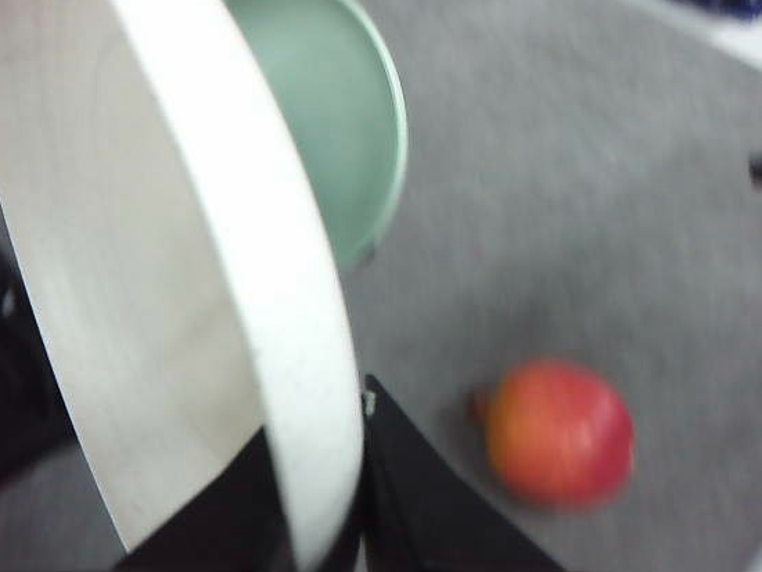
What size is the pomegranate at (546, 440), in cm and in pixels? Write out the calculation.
Actual size ≈ 8.0 cm
Edge pixels: (493, 467), (622, 402)
Size in pixels = √((622 - 493)² + (467 - 402)²) = 144 px
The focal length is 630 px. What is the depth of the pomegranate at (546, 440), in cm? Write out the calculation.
Distance = focal length · actual size / size in pixels = 630 · 8.0 / 144 = 35.0 cm
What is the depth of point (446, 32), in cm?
69.5
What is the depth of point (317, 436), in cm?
8.5
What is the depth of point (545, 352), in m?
0.443
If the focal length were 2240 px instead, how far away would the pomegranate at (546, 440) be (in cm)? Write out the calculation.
Distance = focal length · actual size / size in pixels = 2240 · 8.0 / 144 = 124.4 cm
